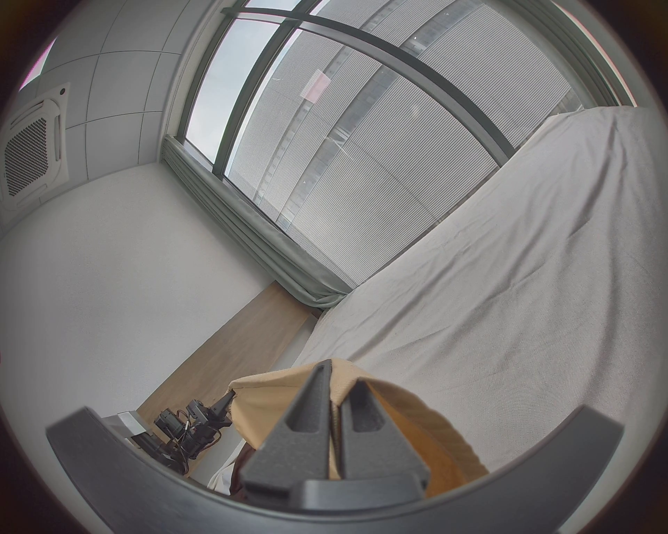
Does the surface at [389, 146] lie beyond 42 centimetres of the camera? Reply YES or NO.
YES
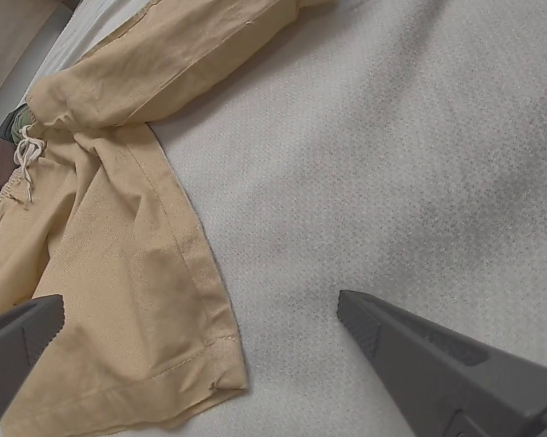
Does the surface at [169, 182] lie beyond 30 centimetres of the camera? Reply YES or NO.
NO
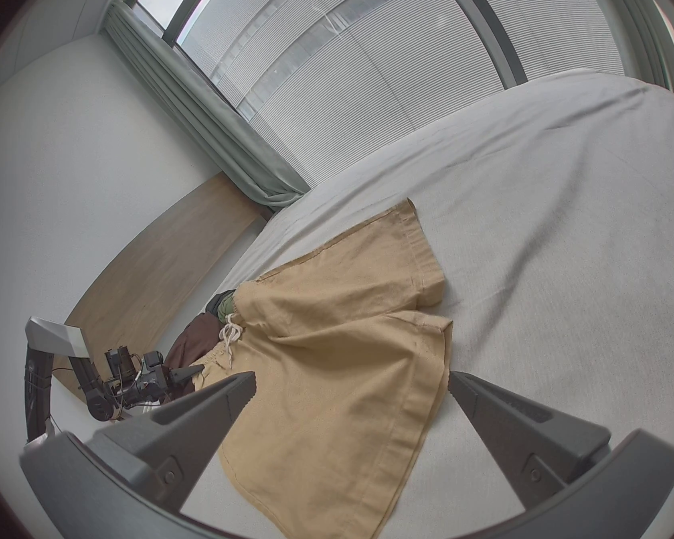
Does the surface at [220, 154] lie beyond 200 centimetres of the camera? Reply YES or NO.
NO
